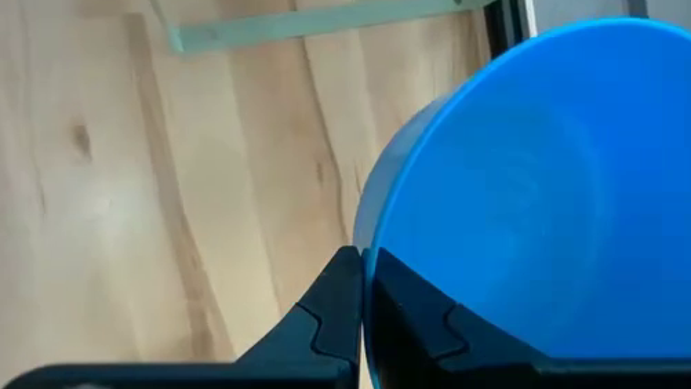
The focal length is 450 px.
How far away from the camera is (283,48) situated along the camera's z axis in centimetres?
28.4

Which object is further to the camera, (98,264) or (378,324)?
(98,264)

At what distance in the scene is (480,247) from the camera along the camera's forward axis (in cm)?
14.7

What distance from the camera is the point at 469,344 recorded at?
6.4 cm

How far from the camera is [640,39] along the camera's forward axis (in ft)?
0.380

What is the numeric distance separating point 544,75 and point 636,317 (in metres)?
0.085

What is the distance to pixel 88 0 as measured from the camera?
251 mm

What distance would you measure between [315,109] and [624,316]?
204mm

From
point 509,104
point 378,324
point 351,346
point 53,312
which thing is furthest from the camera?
point 53,312

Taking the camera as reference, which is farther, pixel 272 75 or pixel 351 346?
pixel 272 75

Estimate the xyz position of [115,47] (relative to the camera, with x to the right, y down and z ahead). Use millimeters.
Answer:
(-135, -86, 256)

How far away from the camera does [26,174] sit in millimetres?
246

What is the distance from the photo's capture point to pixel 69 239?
0.254 metres

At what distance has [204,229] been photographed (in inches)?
10.86

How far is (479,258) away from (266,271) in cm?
17.1

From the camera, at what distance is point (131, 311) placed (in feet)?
0.871

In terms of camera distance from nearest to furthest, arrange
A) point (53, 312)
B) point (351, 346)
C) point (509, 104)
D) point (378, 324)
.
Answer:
1. point (351, 346)
2. point (378, 324)
3. point (509, 104)
4. point (53, 312)

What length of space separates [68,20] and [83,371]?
10.99 inches

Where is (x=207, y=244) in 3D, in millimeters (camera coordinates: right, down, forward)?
(-86, 31, 277)

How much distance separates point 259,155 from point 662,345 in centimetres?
22.0

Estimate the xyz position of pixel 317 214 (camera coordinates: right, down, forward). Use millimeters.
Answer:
(-19, 13, 296)

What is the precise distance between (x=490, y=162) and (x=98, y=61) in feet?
0.754

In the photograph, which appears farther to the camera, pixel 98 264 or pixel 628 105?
pixel 98 264
